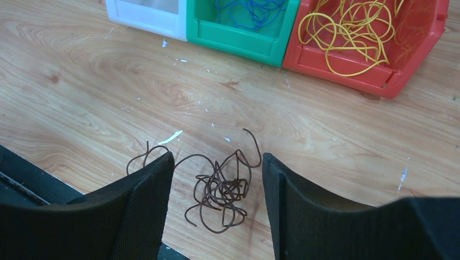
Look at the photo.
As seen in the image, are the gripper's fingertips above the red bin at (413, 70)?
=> No.
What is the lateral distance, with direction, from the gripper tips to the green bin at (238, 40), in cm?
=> Roughly 1.7cm right.
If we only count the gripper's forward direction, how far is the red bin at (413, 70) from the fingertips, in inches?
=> Looks like 3.9in.
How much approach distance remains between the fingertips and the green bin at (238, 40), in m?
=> Approx. 0.166m.
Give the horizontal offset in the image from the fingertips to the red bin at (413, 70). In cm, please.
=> For the red bin at (413, 70): 17.8cm right.
